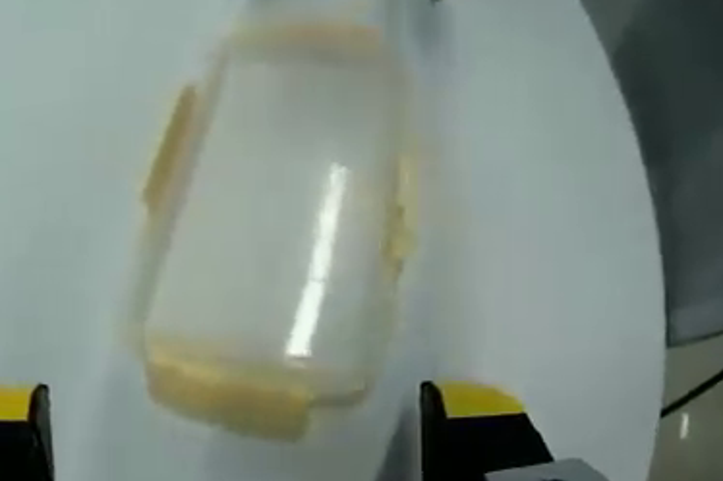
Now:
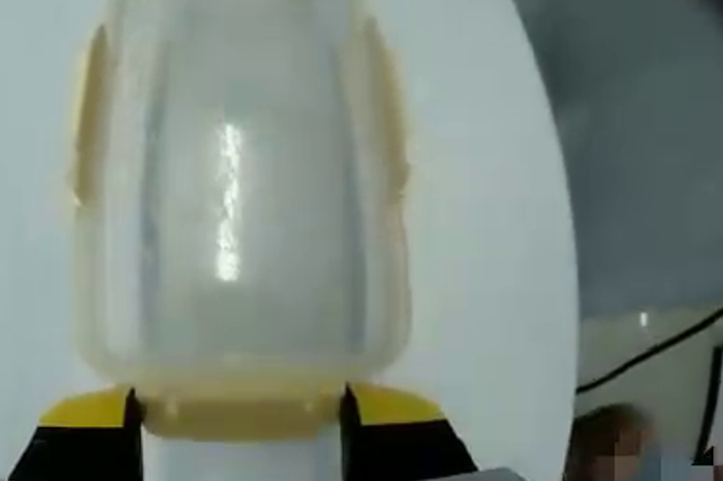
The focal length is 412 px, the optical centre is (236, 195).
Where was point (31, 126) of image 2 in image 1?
[107, 72]
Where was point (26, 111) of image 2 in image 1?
[104, 59]
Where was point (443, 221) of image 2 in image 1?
[527, 210]
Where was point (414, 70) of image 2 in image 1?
[498, 64]
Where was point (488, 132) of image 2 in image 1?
[571, 131]
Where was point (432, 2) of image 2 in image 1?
[515, 12]
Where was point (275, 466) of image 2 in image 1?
[296, 479]
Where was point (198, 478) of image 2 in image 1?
[194, 476]
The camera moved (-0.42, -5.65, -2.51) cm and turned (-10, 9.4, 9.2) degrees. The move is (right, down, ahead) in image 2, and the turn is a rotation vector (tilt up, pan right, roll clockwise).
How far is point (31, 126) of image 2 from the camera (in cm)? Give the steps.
Match in image 1: (107, 72)
Lens distortion: too large to triangulate
Estimated depth ≈ 23.6 cm
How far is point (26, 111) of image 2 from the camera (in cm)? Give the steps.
Match in image 1: (104, 59)
Lens distortion: too large to triangulate
Estimated depth ≈ 23.9 cm
